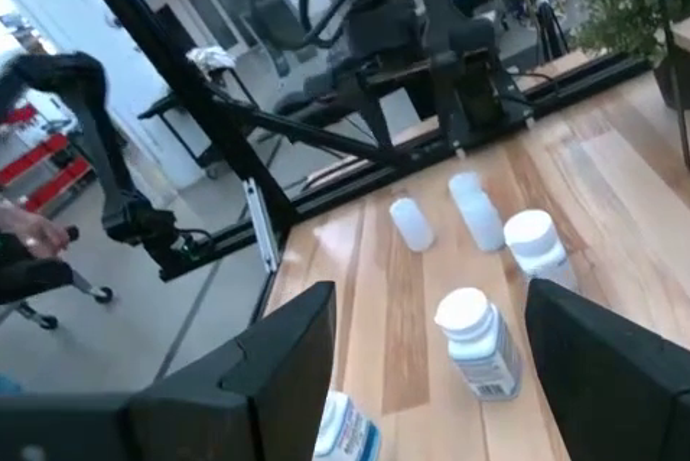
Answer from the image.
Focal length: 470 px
The vertical direction in the picture that takes the tiny bottle at x=530, y=231 to the small white-capped bottle at x=485, y=356 is down.
Horizontal side of the fingertips where the tiny bottle at x=530, y=231 appears: right
From the camera's view, the small white-capped bottle at x=485, y=356 is located, with respect to the hand, on the right.
